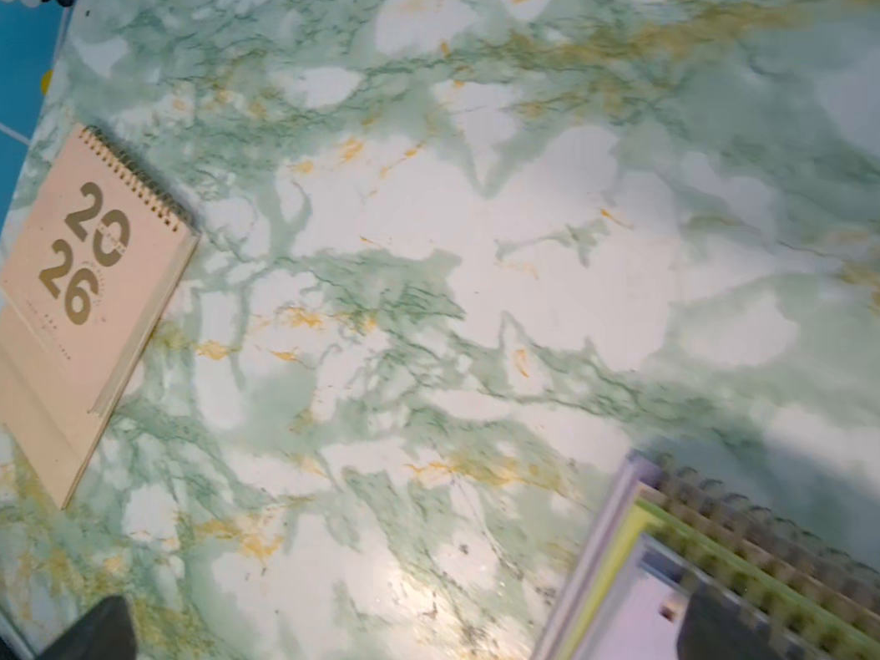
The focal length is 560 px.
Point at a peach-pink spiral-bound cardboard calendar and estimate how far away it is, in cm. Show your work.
Pixel: (89, 275)
Edges: (10, 433), (140, 172)
Size in pixels = √((140 − 10)² + (433 − 172)²) = 292 px
Actual size ≈ 21.3 cm
Distance = focal length × actual size / size in pixels = 560 × 21.3 / 292 = 40.8 cm
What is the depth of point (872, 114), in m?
0.211
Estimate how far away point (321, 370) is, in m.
0.305
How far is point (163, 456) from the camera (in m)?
0.352
